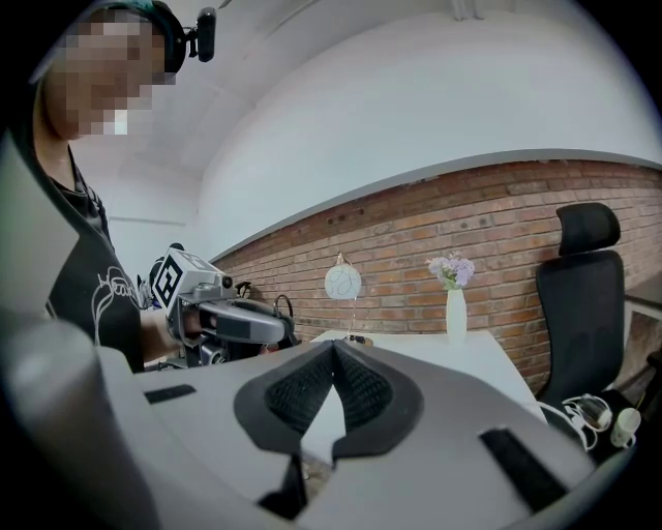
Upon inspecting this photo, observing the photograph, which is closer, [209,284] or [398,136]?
[209,284]

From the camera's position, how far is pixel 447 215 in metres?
0.573

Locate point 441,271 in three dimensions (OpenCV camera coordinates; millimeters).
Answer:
(364, 25, 464)

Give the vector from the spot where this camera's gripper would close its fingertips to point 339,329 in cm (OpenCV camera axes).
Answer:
(4.7, 32.5, 75.7)

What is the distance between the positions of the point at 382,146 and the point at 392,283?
0.623 meters

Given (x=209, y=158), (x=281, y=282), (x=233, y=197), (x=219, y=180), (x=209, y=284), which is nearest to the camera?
(x=209, y=284)

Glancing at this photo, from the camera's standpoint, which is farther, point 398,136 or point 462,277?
point 398,136

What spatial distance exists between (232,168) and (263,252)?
3.497ft

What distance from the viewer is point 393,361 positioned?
7.3 cm

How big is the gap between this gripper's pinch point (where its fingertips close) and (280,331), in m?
0.070

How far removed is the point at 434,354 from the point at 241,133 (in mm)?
2453

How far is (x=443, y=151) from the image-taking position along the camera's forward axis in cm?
44.7

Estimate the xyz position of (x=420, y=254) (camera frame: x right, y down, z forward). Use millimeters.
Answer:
(389, -45, 641)

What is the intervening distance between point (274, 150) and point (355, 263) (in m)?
0.999

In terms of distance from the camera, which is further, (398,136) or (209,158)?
(209,158)

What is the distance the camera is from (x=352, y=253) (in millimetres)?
820

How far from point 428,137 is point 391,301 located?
0.742 metres

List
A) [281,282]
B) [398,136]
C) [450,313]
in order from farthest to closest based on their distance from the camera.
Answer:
[281,282]
[398,136]
[450,313]

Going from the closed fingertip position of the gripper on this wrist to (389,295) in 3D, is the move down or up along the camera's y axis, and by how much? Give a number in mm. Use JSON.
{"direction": "down", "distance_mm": 97}

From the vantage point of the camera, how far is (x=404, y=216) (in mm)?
674

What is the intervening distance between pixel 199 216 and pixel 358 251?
8.908ft

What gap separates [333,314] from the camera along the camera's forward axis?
2.899 ft

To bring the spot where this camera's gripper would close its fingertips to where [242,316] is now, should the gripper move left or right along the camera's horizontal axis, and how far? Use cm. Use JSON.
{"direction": "left", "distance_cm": 8.7}

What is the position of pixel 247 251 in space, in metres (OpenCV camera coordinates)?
(-0.818, -0.128, 1.391)

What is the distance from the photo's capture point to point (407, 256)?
67.2cm

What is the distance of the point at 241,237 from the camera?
1.180 m

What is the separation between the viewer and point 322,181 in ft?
2.428
